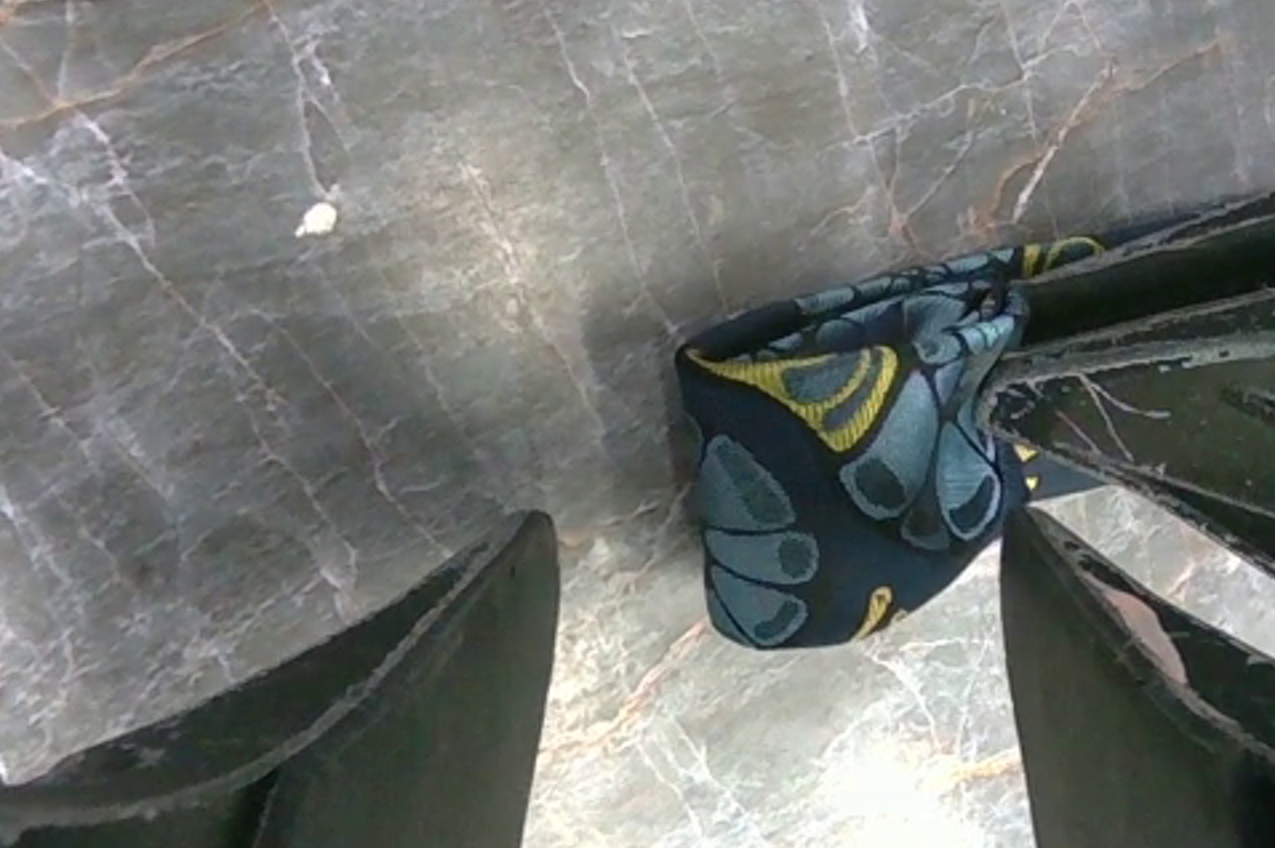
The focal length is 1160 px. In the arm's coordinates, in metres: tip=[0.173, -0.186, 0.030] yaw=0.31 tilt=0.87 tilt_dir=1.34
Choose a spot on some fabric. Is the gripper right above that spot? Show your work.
Fabric: at (860, 486)
Where the gripper would land: (773, 534)
Offset right in the picture: about 0.008 m
Offset up in the picture: about 0.007 m
Picture right, in the arm's axes = (cos(yaw), sin(yaw)) = (cos(0.31), sin(0.31)) = (0.952, 0.305)
Picture up, in the arm's axes = (-sin(yaw), cos(yaw)) = (-0.305, 0.952)
Move = offset right * picture right + offset up * picture up = 0.008 * (0.952, 0.305) + 0.007 * (-0.305, 0.952) = (0.005, 0.009) m
Goal = tip + move = (0.173, -0.186) + (0.005, 0.009) = (0.178, -0.177) m
Length of the move = sqrt(0.005^2 + 0.009^2) = 0.010 m
Lined up (within 0.02 m)? 0.010 < 0.02, so yes
